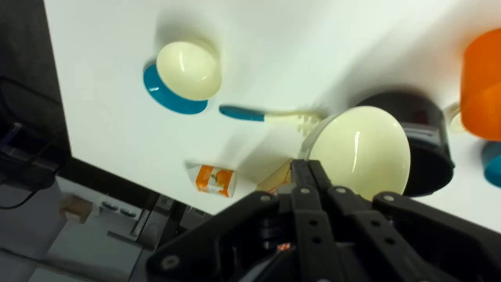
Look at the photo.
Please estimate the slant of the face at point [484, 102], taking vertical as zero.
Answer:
57°.
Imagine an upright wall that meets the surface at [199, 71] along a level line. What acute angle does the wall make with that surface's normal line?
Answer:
15°.
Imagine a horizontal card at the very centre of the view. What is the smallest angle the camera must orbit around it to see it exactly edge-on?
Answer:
35°.
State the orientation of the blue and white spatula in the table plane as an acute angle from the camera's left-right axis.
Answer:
8°.
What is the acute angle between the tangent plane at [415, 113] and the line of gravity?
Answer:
16°.
